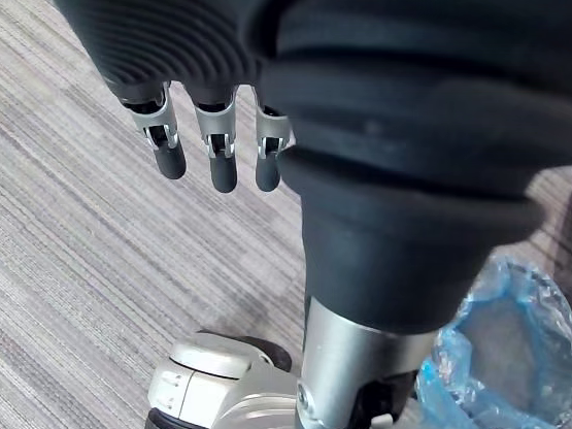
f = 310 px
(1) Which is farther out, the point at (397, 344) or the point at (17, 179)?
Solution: the point at (17, 179)
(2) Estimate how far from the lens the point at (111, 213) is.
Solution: 23.1 in
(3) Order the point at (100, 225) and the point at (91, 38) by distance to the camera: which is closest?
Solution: the point at (91, 38)
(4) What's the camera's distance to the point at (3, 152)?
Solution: 23.1 in
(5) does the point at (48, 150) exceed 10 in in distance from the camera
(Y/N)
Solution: Y
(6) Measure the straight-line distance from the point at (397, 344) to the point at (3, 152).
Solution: 30.6 in
